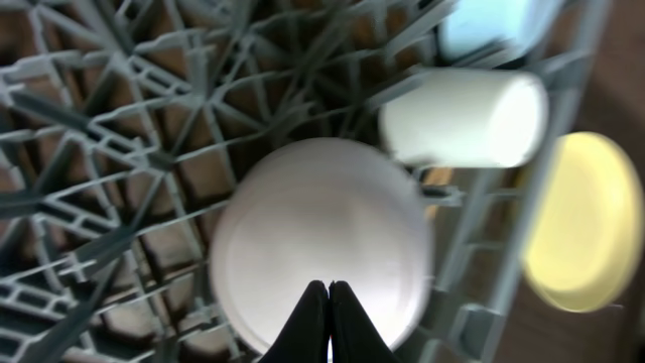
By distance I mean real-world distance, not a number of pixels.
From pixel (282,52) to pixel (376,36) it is 0.09 metres.
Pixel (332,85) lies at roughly 0.25 metres from the camera.
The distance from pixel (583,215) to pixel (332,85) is 0.33 metres.
